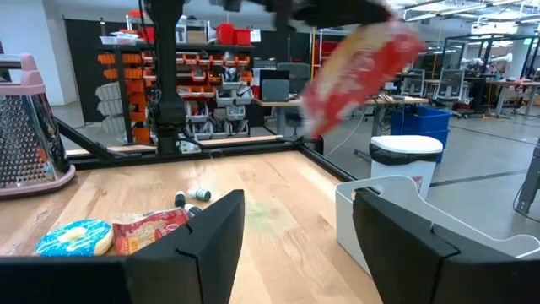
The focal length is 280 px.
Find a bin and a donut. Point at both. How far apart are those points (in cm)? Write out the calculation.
Bin: pixel (403, 154), depth ≈ 162.3 cm
Donut: pixel (81, 239), depth ≈ 34.8 cm
Gap across the image ≈ 102.9 cm
Depth gap = 162.3 - 34.8 = 127.5 cm
Total distance = sqrt(gap across the image^2 + depth gap^2) = sqrt(102.9^2 + 127.5^2) = 163.8 cm
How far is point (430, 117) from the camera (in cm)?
267.1
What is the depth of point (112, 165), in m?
0.658
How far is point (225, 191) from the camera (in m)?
0.545
